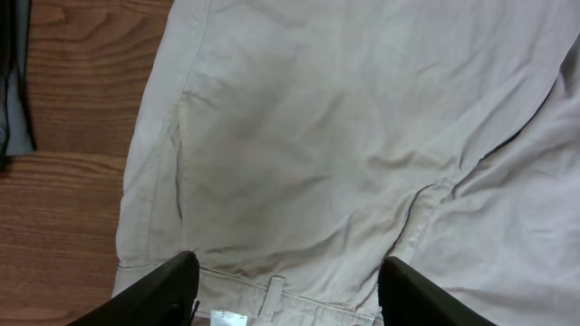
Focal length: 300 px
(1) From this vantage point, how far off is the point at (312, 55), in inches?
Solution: 9.9 inches.
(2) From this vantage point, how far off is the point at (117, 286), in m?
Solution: 0.283 meters.
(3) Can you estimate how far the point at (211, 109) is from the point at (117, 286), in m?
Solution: 0.196 meters.
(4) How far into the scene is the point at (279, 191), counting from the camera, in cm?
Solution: 27.2 centimeters.
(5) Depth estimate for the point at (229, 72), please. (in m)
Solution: 0.252 meters.
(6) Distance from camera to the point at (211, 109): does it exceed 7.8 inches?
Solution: Yep.
